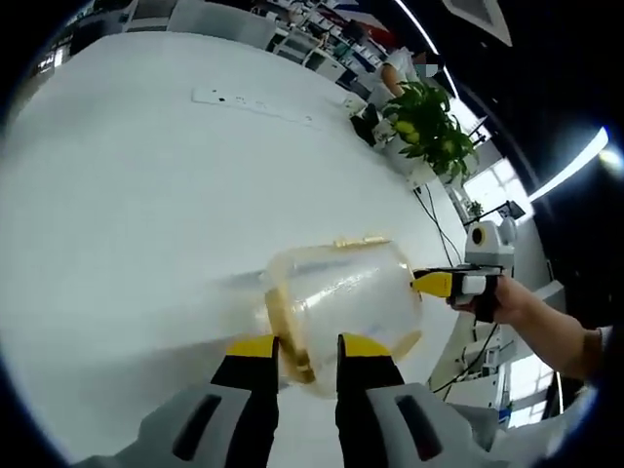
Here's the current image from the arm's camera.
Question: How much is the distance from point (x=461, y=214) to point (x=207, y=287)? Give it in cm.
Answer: ~377.5 cm.

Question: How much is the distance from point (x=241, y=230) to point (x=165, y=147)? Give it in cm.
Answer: ~14.0 cm.

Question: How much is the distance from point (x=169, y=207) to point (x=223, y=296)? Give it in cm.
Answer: ~10.0 cm.

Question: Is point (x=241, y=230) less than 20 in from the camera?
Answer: Yes.

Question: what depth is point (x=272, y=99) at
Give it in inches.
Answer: ~14.3 in.

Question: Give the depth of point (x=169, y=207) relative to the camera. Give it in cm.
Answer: ~16.3 cm.

